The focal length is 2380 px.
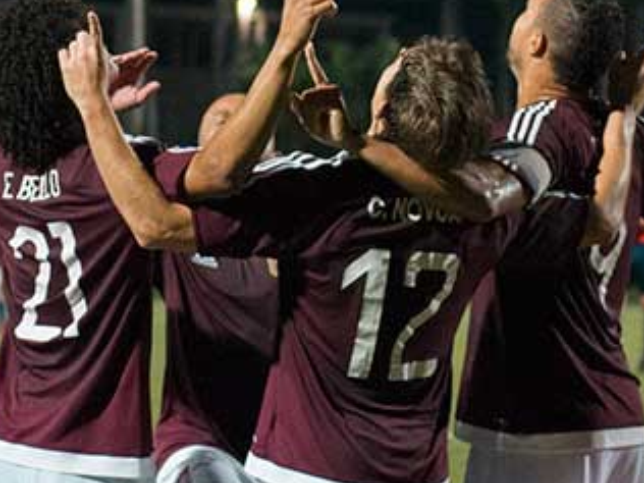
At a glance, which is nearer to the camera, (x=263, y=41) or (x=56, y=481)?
(x=56, y=481)

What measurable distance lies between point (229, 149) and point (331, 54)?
2603 inches

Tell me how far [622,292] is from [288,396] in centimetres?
127

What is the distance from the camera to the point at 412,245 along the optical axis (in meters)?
6.32

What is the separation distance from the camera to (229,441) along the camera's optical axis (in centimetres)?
761

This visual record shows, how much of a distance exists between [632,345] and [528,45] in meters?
22.3

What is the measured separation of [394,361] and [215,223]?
62 centimetres

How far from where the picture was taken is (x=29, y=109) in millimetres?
6563

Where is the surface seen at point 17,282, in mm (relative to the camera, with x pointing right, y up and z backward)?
(-856, -114, -6682)

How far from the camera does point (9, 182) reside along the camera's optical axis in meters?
6.63

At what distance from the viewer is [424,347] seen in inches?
252

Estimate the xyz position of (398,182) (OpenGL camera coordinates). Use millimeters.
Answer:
(198, 153, -6169)

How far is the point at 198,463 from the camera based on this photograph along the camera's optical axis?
7.48m

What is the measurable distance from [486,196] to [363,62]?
2545 inches

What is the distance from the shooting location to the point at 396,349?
249 inches

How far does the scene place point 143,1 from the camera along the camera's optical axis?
59.3 meters

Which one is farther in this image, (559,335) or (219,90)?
(219,90)

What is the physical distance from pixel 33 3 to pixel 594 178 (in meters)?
1.69

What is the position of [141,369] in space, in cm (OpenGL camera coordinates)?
(-50, -36, -661)

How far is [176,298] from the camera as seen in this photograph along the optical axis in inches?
294
